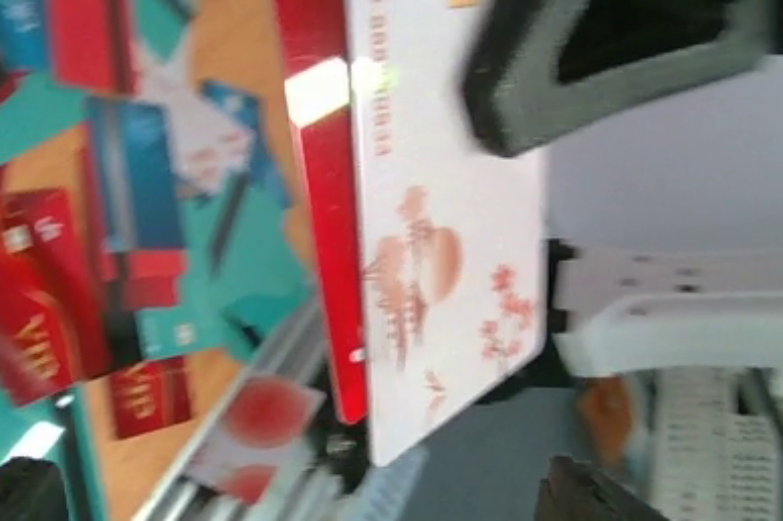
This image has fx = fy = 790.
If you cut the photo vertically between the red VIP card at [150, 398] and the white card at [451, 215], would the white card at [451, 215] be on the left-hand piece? no
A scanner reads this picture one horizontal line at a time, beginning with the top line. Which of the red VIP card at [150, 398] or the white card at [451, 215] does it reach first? the white card
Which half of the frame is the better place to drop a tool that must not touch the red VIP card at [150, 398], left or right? right
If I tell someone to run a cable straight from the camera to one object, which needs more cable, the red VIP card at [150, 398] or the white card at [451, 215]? the red VIP card
